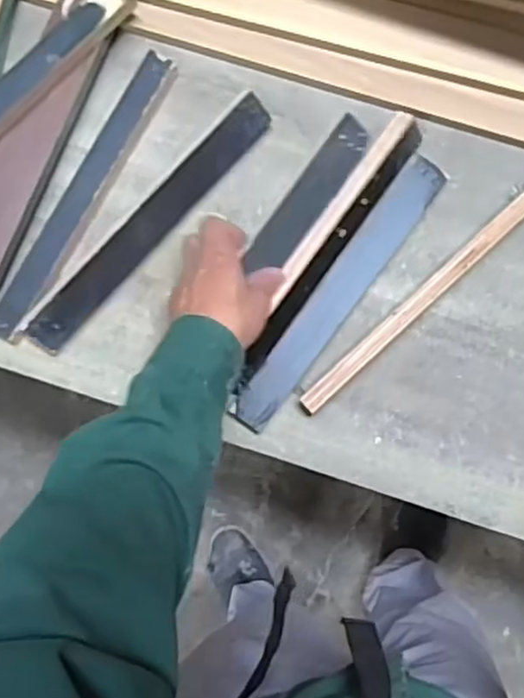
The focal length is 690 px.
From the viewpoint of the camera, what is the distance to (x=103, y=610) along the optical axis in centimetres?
38.2

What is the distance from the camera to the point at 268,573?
129.4 cm

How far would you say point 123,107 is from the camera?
0.670m

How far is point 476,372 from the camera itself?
0.627 m

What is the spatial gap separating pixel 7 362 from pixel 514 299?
1.543ft

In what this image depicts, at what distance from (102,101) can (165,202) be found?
0.376ft

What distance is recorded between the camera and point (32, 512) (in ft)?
1.385

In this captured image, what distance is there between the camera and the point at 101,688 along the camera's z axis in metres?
0.339

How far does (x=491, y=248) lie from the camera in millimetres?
617

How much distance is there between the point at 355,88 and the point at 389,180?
0.089 metres

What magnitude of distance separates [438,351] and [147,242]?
285 millimetres

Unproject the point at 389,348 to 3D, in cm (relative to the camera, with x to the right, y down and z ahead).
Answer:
(12.2, 0.2, 63.5)

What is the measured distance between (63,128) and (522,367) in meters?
0.471

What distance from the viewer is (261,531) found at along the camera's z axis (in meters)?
1.329

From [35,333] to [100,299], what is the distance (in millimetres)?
62

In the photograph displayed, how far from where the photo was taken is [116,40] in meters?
0.684

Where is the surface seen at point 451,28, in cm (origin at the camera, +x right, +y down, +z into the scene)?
(17.3, -28.4, 62.9)

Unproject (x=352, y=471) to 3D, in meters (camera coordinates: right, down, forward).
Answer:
(0.086, 0.115, 0.621)
